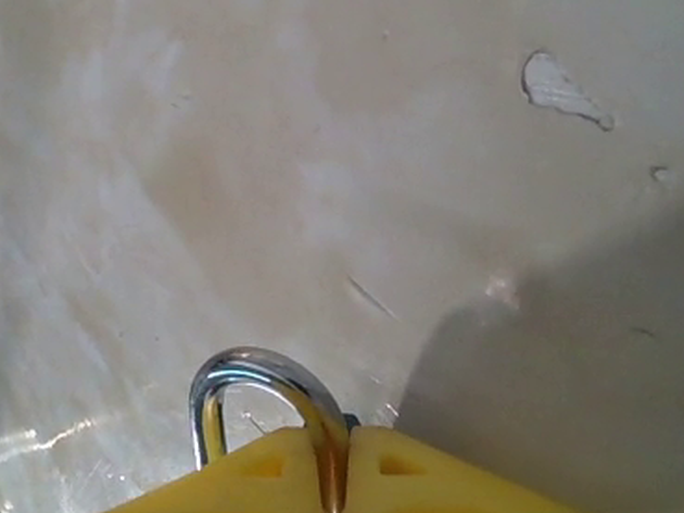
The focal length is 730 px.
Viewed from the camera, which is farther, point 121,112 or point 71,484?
point 71,484

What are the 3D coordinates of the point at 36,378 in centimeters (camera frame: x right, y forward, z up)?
(-9.2, 22.1, -3.7)

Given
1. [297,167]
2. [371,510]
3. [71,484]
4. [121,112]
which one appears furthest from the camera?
[71,484]

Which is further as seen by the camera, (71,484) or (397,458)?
(71,484)

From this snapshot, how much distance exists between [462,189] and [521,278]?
13 mm

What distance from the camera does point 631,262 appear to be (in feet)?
0.256

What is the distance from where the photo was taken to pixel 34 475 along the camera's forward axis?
24.0cm

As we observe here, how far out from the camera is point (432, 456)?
0.084 metres

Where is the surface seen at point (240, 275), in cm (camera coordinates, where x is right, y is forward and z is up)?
(-1.8, 13.0, -0.3)

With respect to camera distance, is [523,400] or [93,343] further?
[93,343]

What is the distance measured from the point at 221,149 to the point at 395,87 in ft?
0.138

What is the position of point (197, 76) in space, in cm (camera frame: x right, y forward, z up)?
(-2.6, 12.6, 3.2)

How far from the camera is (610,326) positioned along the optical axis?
3.21 inches

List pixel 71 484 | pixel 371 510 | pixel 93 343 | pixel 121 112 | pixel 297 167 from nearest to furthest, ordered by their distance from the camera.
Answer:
pixel 371 510 < pixel 297 167 < pixel 121 112 < pixel 93 343 < pixel 71 484

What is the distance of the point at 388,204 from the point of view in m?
0.101

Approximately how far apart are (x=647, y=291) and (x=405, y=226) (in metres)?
0.033

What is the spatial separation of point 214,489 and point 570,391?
4.2 centimetres

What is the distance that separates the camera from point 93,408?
0.631 ft

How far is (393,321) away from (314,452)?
0.026 meters

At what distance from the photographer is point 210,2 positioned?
4.69 inches

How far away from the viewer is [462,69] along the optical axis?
8.7 cm

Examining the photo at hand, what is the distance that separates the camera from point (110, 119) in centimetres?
15.3
